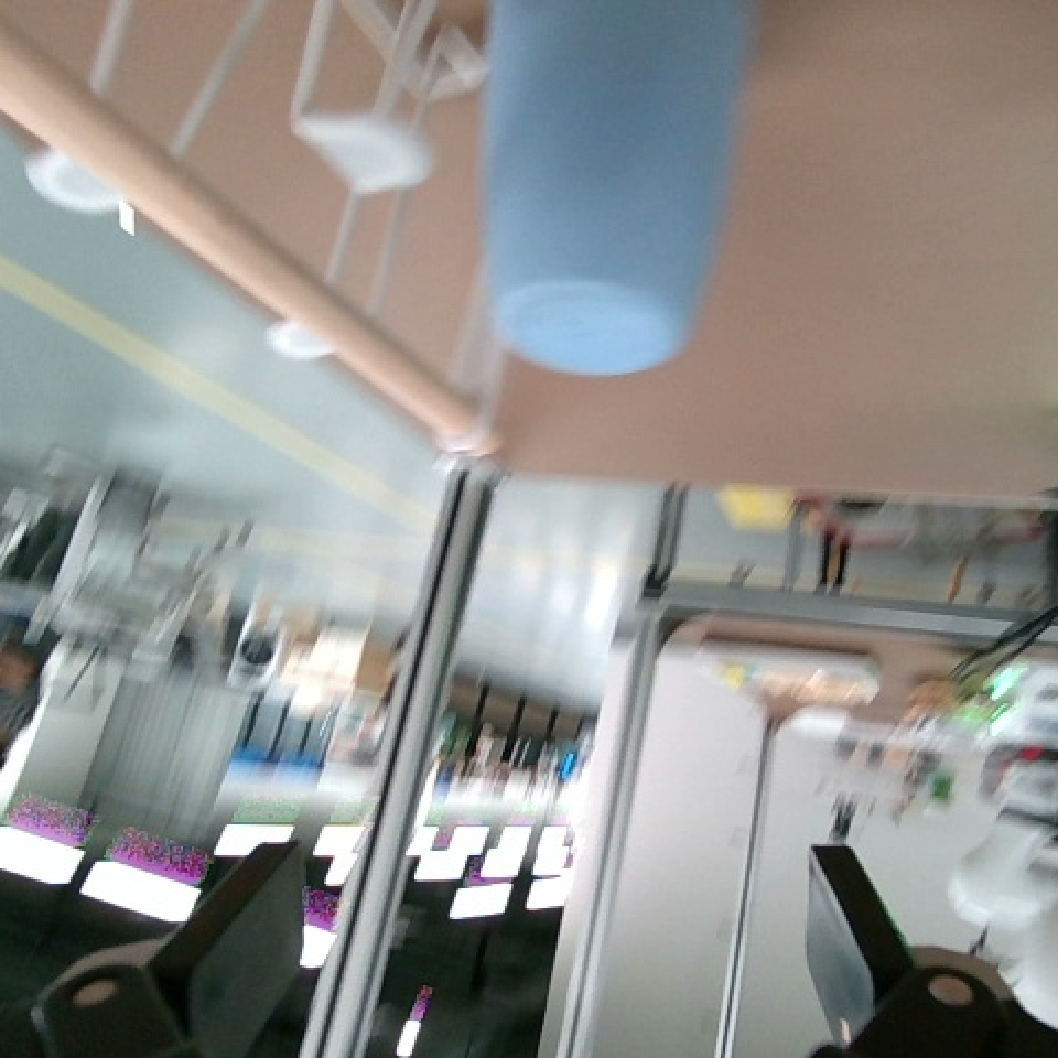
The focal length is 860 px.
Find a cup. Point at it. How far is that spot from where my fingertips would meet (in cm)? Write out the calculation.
Where the fingertips would meet: pixel (561, 861), depth ≈ 16.4 cm
Cup: pixel (605, 179), depth ≈ 22.5 cm
Ahead = object depth - fingertip depth = 22.5 - 16.4 = 6.1 cm
Right of the fingertips ≈ 0.8 cm
Down from the fingertips ≈ -15.7 cm
Distance = √(ahead² + right² + down²) = √(6.1² + 0.8² + (-15.7)²) = 16.9 cm
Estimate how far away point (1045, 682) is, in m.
1.25
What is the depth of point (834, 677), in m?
1.44
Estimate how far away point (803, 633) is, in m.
1.38
